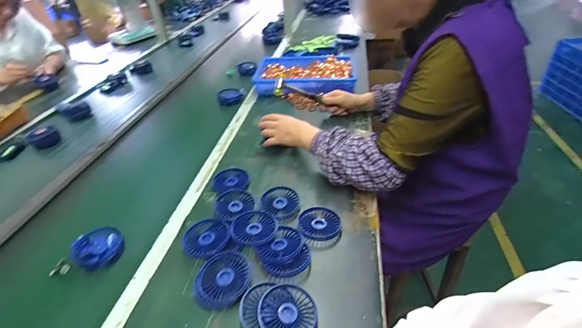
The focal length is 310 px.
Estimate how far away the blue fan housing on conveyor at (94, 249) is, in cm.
62.0
